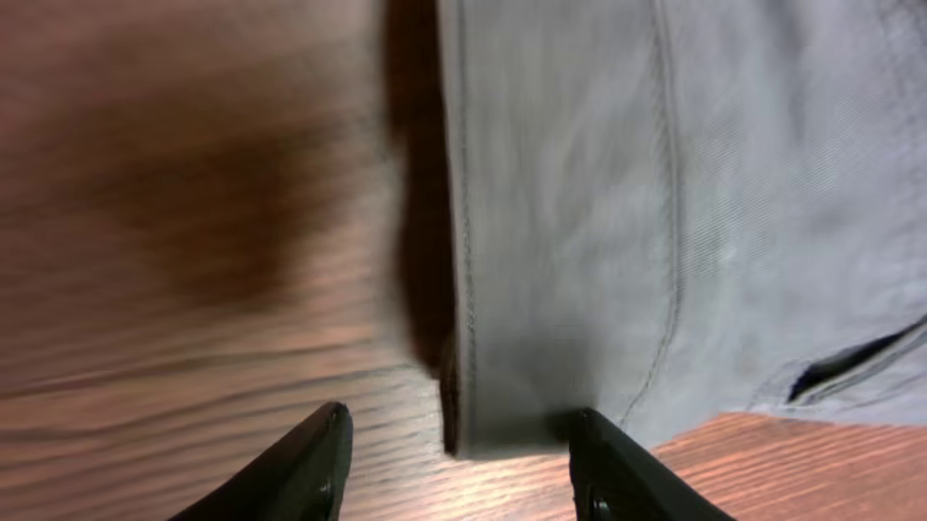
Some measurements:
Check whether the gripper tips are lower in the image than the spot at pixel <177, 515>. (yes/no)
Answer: No.
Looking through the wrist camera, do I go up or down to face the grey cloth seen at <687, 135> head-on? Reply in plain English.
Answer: Seen from the hand camera, aiming at the grey cloth seen at <687, 135> calls for a shift up.
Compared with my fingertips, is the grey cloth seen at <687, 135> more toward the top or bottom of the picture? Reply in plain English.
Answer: The grey cloth seen at <687, 135> is closer to the top edge than the fingertips.
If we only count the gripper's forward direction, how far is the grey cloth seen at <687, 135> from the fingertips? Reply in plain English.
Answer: The approach-axis offset between the TCP and the grey cloth seen at <687, 135> is 5.2 centimetres.
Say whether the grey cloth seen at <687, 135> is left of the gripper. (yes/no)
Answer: no
